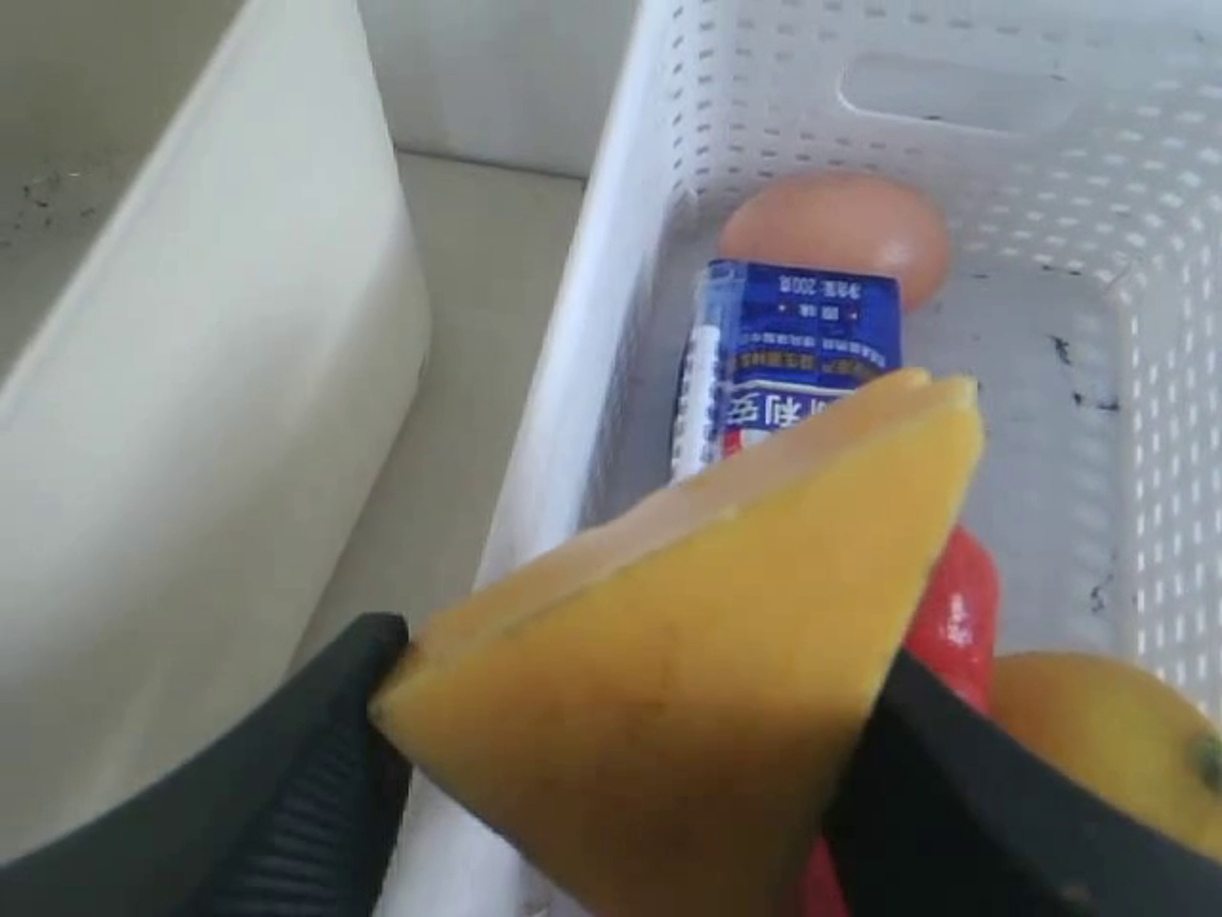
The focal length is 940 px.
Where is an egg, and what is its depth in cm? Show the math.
Location: (829, 220)
Opposite edges: (746, 201), (948, 259)
Span in pixels = sqrt((948 - 746)**2 + (259 - 201)**2) = 210 px
Physical span ~ 5.3 cm
Depth = focal length * physical span / span in pixels = 940 * 5.3 / 210 = 23.7 cm
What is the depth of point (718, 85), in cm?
22.8
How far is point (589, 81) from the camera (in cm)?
25.1
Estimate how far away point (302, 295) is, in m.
0.16
